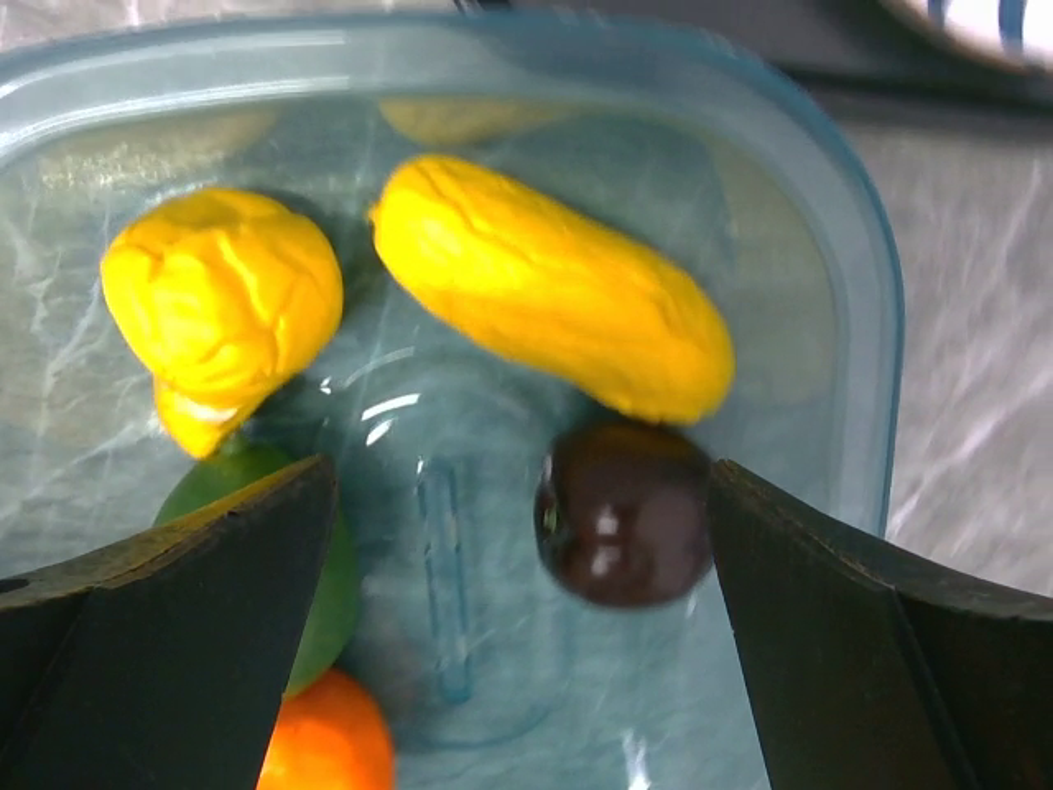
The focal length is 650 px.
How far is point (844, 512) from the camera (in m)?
0.26
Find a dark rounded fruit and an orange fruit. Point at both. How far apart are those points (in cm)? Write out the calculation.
Dark rounded fruit: at (619, 509), depth ≈ 19.4 cm
Orange fruit: at (331, 741), depth ≈ 22.5 cm
Difference in the image plane ≈ 13.1 cm
Depth difference = 22.5 - 19.4 = 3.1 cm
Distance = √(difference in the image plane² + depth difference²) = √(13.1² + 3.1²) = 13.5 cm
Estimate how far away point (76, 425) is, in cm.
23.6
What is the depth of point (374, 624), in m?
0.27
